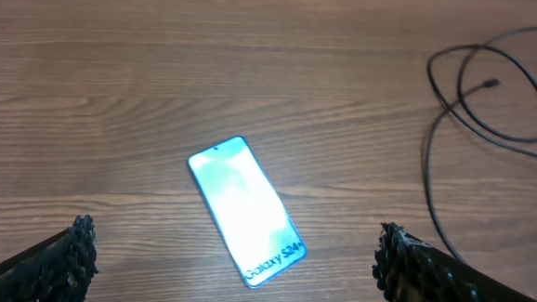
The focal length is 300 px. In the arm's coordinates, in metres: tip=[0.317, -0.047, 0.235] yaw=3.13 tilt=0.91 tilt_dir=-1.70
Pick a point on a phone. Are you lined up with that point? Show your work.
Phone: at (259, 232)
Spot straight below the gripper: (202, 268)
Offset right in the picture ≈ 0.059 m
Offset up in the picture ≈ 0.036 m
Picture right, in the arm's axes = (cos(yaw), sin(yaw)) = (cos(3.13), sin(3.13)) = (-1.000, 0.012)
Picture up, in the arm's axes = (-sin(yaw), cos(yaw)) = (-0.012, -1.000)
Move = offset right × picture right + offset up × picture up = 0.059 × (-1.000, 0.012) + 0.036 × (-0.012, -1.000) = (-0.059, -0.035) m
Goal = tip + move = (0.317, -0.047) + (-0.059, -0.035) = (0.258, -0.082) m
Distance to move = √((-0.059)² + (-0.035)²) = 0.069 m
Lined up (within 0.02 m)? 0.069 ≥ 0.02, so no
